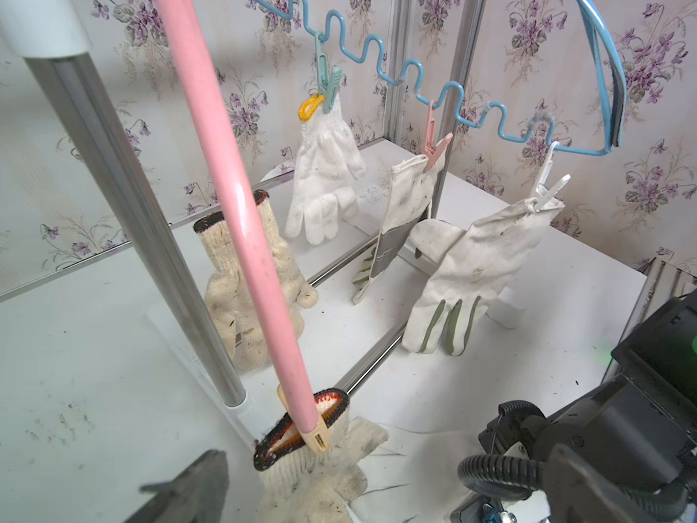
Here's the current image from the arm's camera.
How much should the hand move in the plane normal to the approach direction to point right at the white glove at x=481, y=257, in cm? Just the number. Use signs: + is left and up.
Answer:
-11.8, -7.1
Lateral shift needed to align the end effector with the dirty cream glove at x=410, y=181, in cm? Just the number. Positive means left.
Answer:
-2.8
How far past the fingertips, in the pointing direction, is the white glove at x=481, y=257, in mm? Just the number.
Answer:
313
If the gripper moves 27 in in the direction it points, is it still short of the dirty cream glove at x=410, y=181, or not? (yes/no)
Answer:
no
